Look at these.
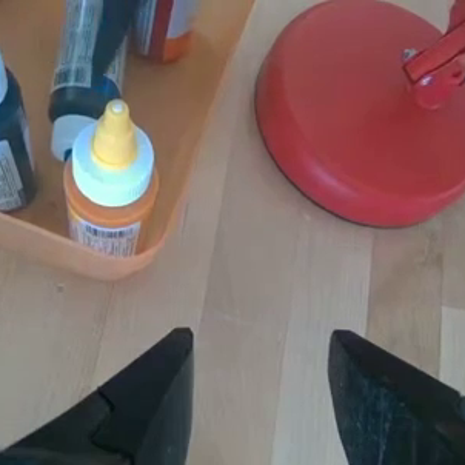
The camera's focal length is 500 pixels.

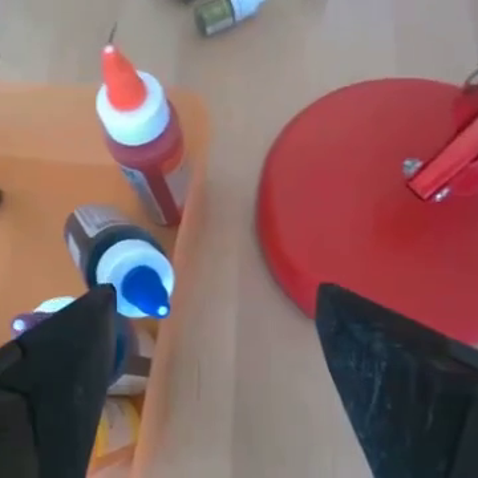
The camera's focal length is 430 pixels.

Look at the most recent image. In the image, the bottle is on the left.
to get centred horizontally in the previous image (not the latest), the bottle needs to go right.
